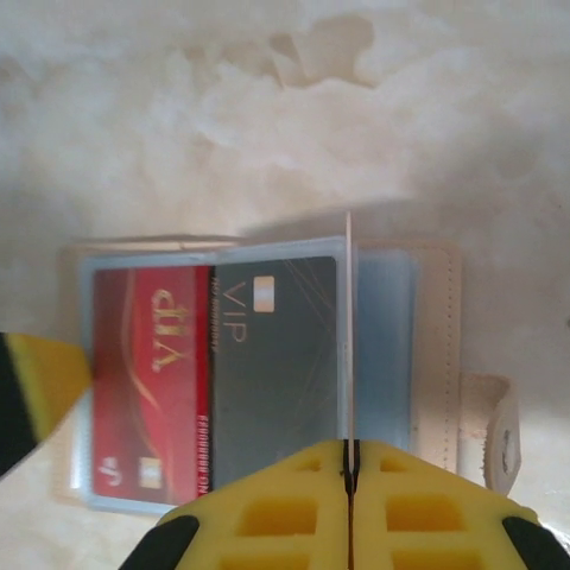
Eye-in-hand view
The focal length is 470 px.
Operator: Please estimate the real-world length of the red card @ (x=151, y=309), taking its longest visible dimension. A rough figure will do. Spell it out.
Robot: Nine centimetres
